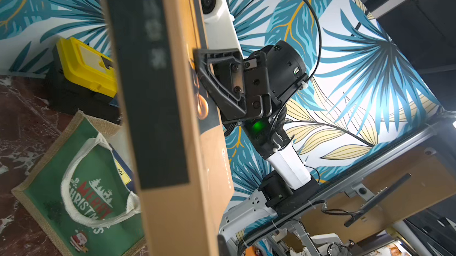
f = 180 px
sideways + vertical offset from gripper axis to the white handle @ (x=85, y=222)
205mm to the left, 185mm down

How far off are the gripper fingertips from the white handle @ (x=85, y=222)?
about 323mm

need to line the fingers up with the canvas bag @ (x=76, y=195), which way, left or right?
left

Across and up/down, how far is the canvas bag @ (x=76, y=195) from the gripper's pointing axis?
241mm to the left, 165mm down

